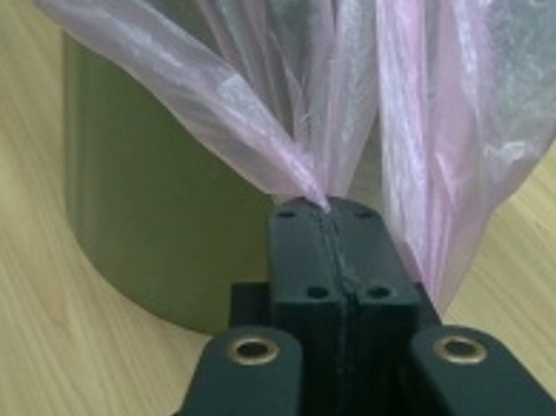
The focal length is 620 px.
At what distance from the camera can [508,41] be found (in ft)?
0.447

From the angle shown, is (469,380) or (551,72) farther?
(551,72)

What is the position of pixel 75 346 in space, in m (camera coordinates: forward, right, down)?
(0.242, -0.079, 0.054)

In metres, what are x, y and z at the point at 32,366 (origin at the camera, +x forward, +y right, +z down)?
(0.231, -0.092, 0.059)

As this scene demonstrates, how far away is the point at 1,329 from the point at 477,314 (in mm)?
230

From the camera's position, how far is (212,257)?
0.750 ft

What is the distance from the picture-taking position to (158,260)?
9.36 inches

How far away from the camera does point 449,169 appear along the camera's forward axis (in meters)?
0.132

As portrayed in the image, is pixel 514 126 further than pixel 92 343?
No

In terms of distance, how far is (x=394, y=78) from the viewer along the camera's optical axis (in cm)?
12.2

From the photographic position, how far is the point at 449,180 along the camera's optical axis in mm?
132

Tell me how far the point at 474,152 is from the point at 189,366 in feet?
0.530

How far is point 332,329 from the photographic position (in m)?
0.080

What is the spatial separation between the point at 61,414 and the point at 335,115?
6.39 inches

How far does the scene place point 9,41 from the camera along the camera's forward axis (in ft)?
1.147

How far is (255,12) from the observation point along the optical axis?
4.93 inches

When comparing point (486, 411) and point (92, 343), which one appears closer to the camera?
point (486, 411)

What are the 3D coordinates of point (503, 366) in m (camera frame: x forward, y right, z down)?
(0.068, 0.025, 0.017)

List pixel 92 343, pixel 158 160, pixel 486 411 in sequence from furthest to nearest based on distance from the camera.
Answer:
pixel 92 343
pixel 158 160
pixel 486 411

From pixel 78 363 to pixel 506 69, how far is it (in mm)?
185

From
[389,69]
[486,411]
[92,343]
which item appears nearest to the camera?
[486,411]

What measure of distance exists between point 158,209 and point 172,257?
0.024 metres

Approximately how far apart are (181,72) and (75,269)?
16.5 centimetres
